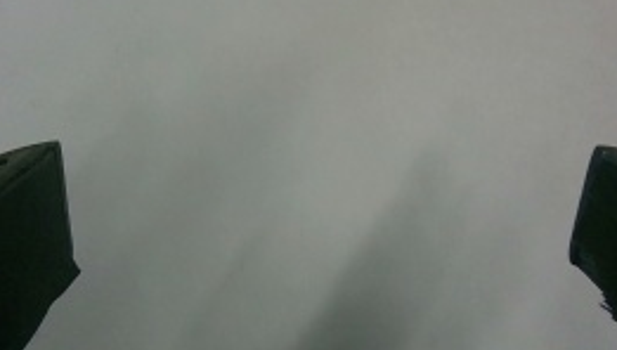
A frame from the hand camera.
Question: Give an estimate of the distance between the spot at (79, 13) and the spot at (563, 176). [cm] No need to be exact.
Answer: approx 17 cm

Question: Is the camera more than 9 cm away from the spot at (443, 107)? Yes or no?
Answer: yes

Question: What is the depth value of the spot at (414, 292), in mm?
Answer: I'd say 149 mm.

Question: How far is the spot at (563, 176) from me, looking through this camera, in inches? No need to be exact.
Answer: The camera is 7 in from the spot at (563, 176).

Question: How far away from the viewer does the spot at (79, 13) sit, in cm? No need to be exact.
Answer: It's roughly 17 cm from the lens.

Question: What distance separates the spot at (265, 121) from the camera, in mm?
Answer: 164 mm from the camera.

